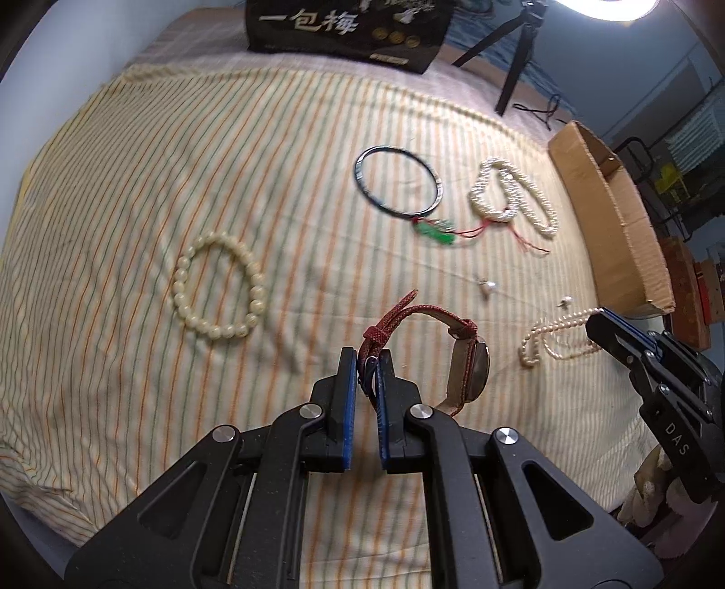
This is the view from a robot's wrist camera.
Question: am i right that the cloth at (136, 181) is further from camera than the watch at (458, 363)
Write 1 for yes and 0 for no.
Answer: 1

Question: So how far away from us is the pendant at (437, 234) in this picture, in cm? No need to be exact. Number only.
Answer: 19

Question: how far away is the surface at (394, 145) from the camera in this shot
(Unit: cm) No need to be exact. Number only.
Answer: 21

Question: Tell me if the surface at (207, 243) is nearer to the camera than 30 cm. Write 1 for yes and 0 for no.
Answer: 1

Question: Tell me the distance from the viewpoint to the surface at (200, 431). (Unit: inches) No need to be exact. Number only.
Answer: 5

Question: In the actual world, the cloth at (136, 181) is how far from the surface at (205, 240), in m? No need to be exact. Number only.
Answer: 0.09

